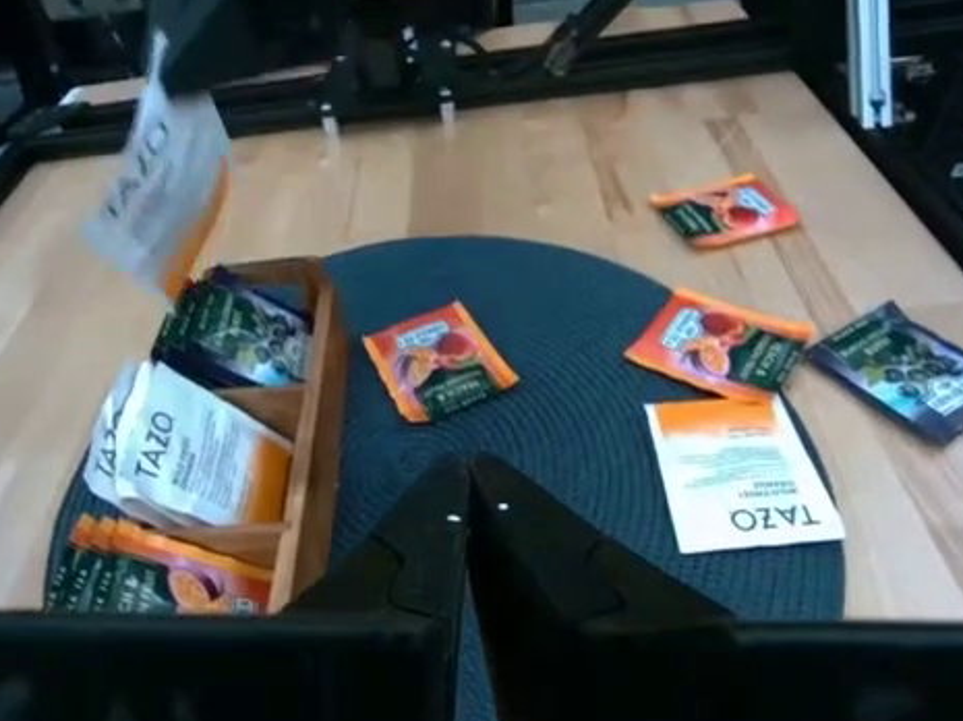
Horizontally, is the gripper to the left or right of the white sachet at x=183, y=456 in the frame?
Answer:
right
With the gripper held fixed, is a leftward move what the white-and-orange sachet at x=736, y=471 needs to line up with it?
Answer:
yes
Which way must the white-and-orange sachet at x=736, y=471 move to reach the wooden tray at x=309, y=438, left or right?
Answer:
left
